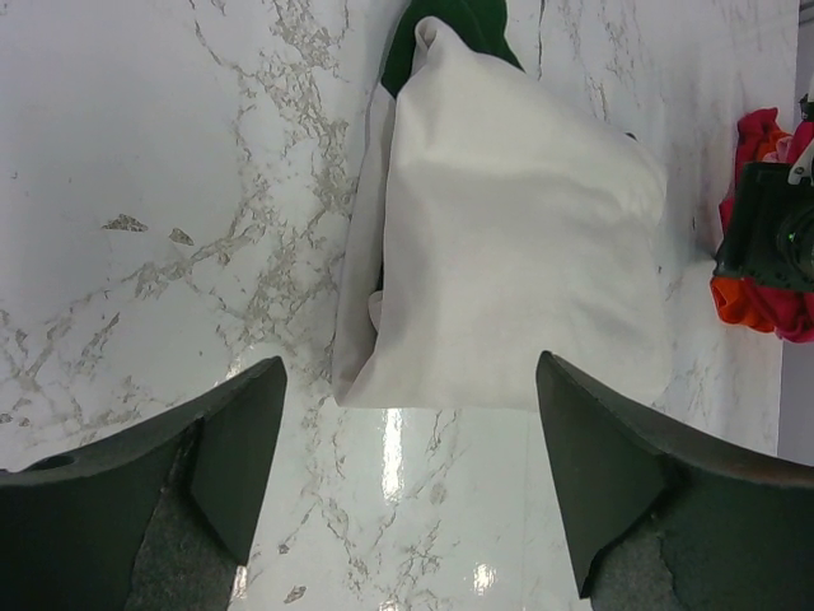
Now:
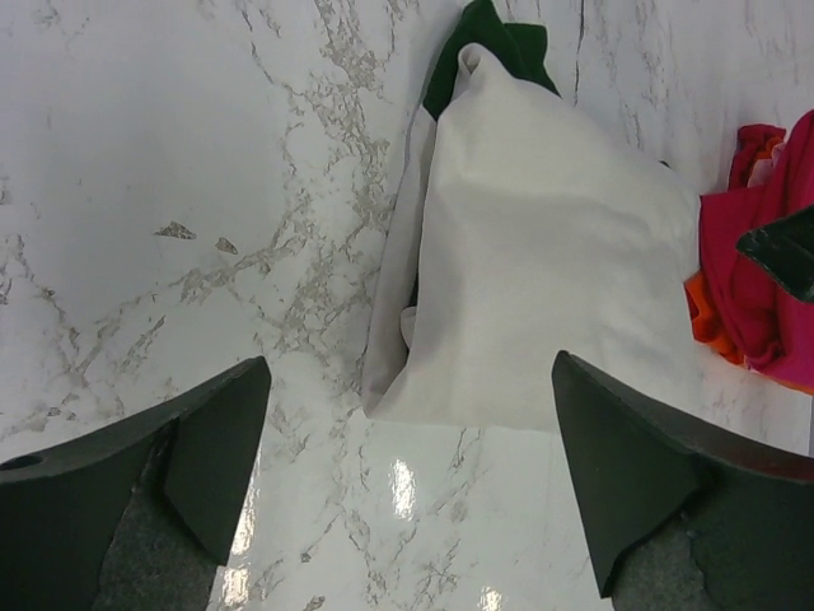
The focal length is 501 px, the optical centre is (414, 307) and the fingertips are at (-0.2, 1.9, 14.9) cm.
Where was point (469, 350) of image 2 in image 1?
[439, 332]
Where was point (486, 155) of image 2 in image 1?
[447, 133]
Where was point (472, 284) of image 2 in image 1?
[438, 266]
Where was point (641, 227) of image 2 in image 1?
[610, 201]
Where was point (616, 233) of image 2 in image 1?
[585, 208]
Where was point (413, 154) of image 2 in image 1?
[374, 134]
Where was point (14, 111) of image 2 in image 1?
out of view
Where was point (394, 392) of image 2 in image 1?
[365, 378]
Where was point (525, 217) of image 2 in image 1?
[491, 195]
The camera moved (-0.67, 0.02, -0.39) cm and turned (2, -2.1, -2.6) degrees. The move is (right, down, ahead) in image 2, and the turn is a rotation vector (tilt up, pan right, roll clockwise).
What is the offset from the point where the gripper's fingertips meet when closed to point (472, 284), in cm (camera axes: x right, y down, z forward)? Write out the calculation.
In image 1: (438, 266)
Lens distortion: small
With the camera's turn undone = (438, 266) rotated by (-2, 2.1, 2.6) degrees = (458, 285)
Disparity in x = 458 - 472 = -14 px
Pixels from centre = 458 - 414 = 44 px
Depth = (focal length * move right - pixels from centre * move ahead) / disparity = (501 * (-0.67) - 44 * (-0.39)) / (-14) = (-335.67 - (-17.16)) / (-14) = -318.51 / (-14) = 22.8 cm
Right of the camera = (x - centre x) * depth / focal length = (472 - 414) * 22.8 / 501 = 2.6 cm
Down from the camera = (y - centre y) * depth / focal length = (284 - 307) * 22.8 / 501 = -1.0 cm
From the fingertips = (right, down, depth) - fingertips = (2.6, -1.0, 22.8) - (-0.2, 1.9, 14.9) = (2.8, -2.9, 7.9) cm
Is that point where the fingertips would close? no
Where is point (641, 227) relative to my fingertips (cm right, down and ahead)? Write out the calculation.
In image 1: (610, 201)
Lens distortion: small
With the camera's turn undone = (610, 201) rotated by (-2, 2.1, 2.6) degrees = (634, 227)
Disparity in x = 634 - 641 = -7 px, too small to triangulate
Depth by eye ~ 33.4 cm
Right of the camera ~ 15.3 cm
Down from the camera ~ -5.4 cm
From the fingertips = (right, down, depth) - fingertips = (15.3, -5.4, 33.4) - (-0.2, 1.9, 14.9) = (15.5, -7.3, 18.5) cm
Is that point where the fingertips would close? no
